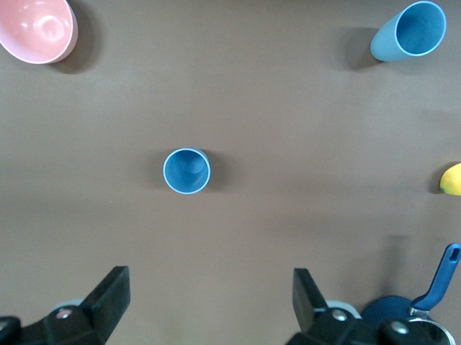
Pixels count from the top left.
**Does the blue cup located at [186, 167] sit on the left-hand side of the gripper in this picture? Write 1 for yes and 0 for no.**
1

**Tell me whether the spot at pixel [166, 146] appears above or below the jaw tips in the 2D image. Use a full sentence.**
In the 2D image, the spot at pixel [166, 146] is above the jaw tips.

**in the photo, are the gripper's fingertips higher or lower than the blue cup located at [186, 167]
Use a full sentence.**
The gripper's fingertips are lower in the photo.

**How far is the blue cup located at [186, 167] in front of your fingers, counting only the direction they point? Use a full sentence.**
Along the tool axis, the blue cup located at [186, 167] sits beyond the tool tip by 41.6 centimetres.

